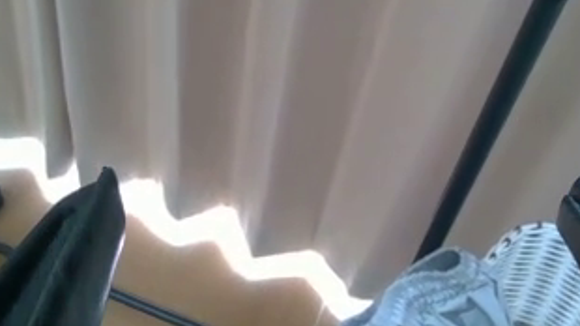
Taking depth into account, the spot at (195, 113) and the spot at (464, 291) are 56.6 centimeters apart.
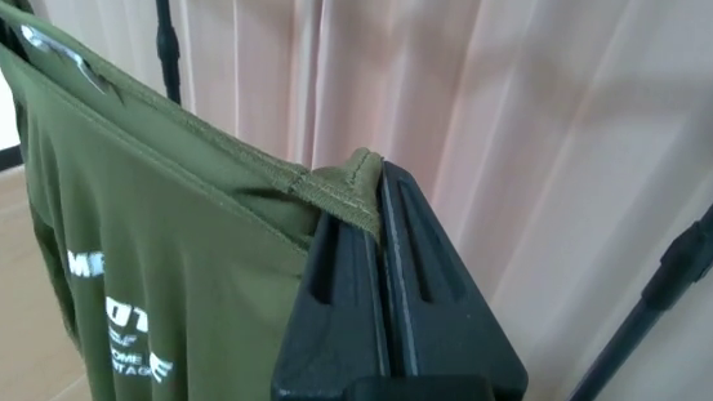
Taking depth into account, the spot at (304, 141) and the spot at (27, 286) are 82.9 centimeters apart.
